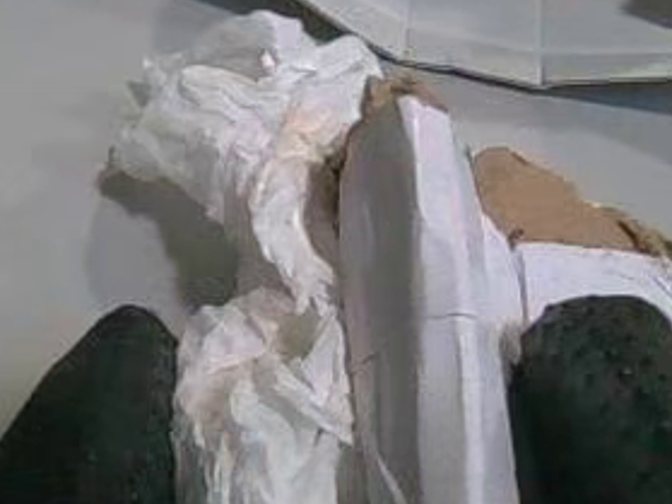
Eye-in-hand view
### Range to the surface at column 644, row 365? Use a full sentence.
Relative to the camera, the surface at column 644, row 365 sits at a depth of 8.1cm.

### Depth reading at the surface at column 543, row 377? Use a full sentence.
The surface at column 543, row 377 is at a depth of 9.0cm.

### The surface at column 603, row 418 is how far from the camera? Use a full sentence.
The photo places the surface at column 603, row 418 at a depth of 8.0cm.

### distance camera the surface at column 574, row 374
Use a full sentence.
The z-distance from the camera to the surface at column 574, row 374 is 8.6cm.

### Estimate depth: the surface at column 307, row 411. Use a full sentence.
From where the picture was taken, the surface at column 307, row 411 is about 9.0cm away.

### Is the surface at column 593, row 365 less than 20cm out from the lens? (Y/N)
Y.

